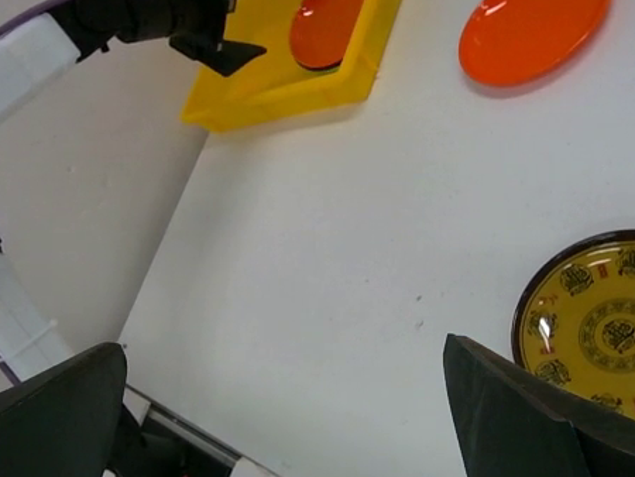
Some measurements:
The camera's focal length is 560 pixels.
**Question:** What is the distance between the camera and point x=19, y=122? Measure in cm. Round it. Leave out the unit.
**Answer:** 80

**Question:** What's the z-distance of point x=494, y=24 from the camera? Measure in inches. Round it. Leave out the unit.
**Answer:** 24

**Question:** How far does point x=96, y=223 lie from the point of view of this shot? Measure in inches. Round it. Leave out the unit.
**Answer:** 35

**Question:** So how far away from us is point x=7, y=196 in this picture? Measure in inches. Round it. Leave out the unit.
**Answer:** 31

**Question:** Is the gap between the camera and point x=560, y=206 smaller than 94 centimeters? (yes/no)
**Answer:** yes

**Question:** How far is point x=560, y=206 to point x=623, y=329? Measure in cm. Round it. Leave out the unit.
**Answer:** 12

